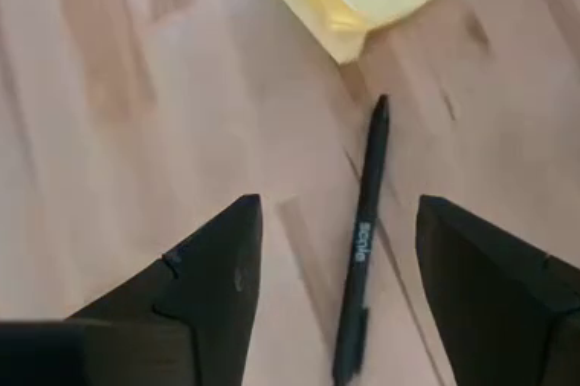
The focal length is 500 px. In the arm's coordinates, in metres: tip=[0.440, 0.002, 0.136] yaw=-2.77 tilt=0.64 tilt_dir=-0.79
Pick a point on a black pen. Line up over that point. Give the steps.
Black pen: at (359, 244)
Where the gripper would land: (405, 233)
Offset right in the image ≈ -0.021 m
Offset up in the image ≈ -0.006 m
Image right, in the arm's axes = (cos(yaw), sin(yaw)) = (cos(-2.77), sin(-2.77)) = (-0.932, -0.363)
Image up, in the arm's axes = (-sin(yaw), cos(yaw)) = (0.363, -0.932)
Move = offset right × image right + offset up × image up = -0.021 × (-0.932, -0.363) + (-0.006) × (0.363, -0.932) = (0.017, 0.013) m
Target = tip + move = (0.440, 0.002) + (0.017, 0.013) = (0.457, 0.015) m
Length of the move = √(0.017² + 0.013²) = 0.021 m
Lined up before the move (within 0.02 m)? 0.021 ≥ 0.02, so no
